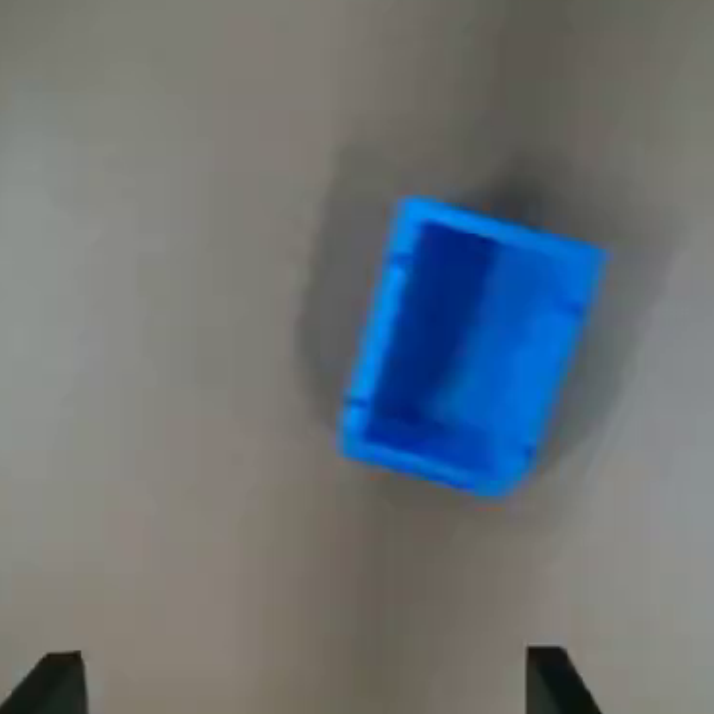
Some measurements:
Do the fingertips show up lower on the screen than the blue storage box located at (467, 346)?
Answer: Yes
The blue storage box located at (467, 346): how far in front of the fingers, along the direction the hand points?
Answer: About 355 millimetres
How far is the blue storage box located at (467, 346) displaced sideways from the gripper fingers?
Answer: Right by 84 millimetres
